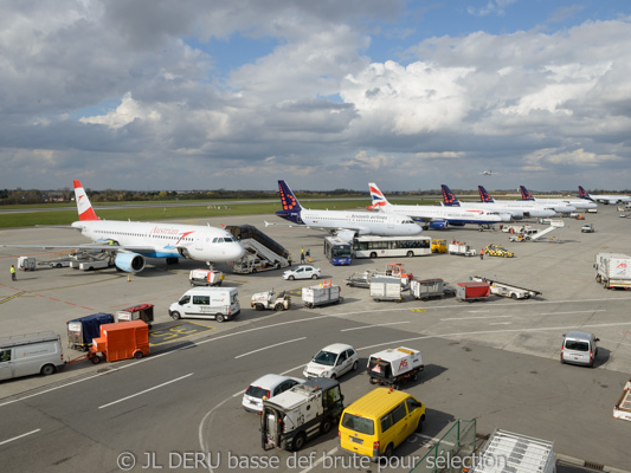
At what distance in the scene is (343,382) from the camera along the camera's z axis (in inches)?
905

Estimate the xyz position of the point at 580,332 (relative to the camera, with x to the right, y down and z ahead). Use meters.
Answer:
(15.72, 5.74, 25.98)

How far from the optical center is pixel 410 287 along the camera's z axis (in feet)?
145

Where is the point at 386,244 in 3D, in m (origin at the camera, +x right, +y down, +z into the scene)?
(10.54, 1.18, 64.79)

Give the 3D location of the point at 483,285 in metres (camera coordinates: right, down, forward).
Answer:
(15.34, 4.51, 39.93)

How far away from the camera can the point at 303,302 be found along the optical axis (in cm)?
3955

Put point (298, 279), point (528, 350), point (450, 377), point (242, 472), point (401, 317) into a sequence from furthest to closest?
point (298, 279)
point (401, 317)
point (528, 350)
point (450, 377)
point (242, 472)

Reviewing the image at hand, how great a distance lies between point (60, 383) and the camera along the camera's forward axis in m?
22.8

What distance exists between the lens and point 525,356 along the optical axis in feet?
87.1

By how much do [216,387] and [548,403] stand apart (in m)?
16.1

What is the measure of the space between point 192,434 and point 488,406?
13.2m

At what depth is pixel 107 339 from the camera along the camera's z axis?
25.4m

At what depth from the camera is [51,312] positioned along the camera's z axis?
35.8 meters

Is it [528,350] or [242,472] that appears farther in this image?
[528,350]

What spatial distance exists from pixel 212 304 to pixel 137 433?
16236mm

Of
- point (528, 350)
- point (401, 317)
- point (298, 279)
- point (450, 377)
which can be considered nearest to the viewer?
point (450, 377)

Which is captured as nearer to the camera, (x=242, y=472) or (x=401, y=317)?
(x=242, y=472)

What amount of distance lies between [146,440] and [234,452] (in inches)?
148

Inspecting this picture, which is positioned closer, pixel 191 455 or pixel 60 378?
pixel 191 455

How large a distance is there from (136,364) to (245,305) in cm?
1392

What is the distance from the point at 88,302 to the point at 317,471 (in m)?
31.5

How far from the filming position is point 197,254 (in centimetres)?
4987

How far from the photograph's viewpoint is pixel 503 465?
1282cm
